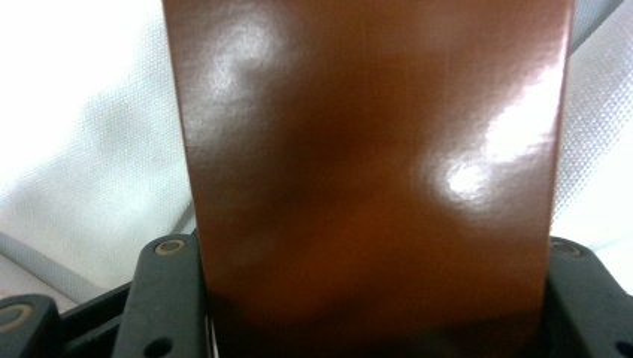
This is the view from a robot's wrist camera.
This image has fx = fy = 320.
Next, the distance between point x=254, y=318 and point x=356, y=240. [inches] I'd say 1.1 in.
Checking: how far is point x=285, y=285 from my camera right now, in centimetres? Depth: 6.7 cm.
